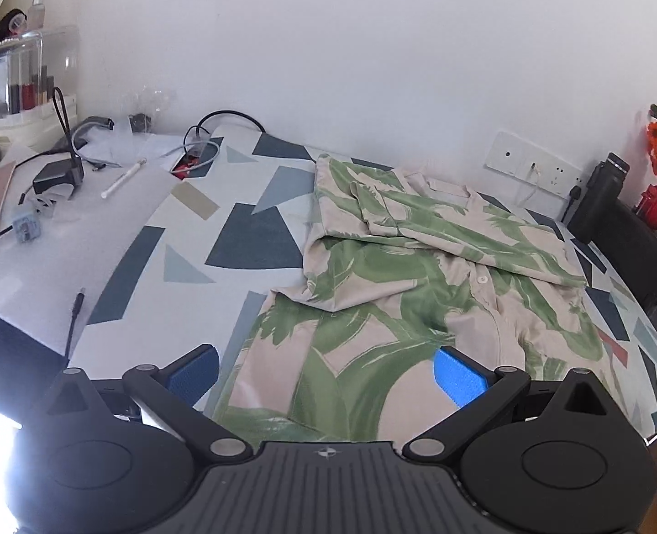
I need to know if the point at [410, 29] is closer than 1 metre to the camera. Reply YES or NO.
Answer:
YES
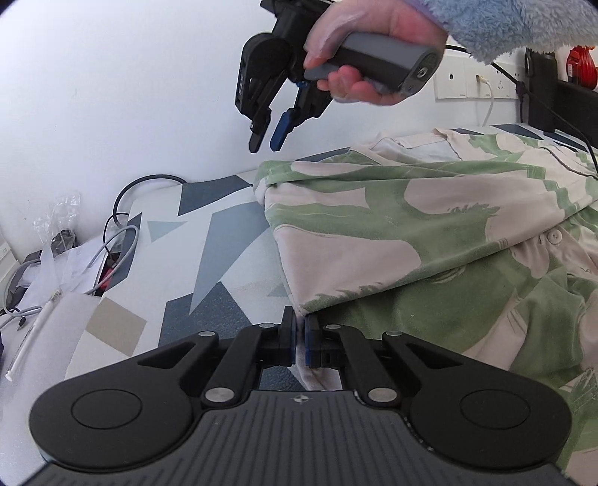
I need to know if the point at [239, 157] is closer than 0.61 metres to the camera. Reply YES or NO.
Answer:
YES
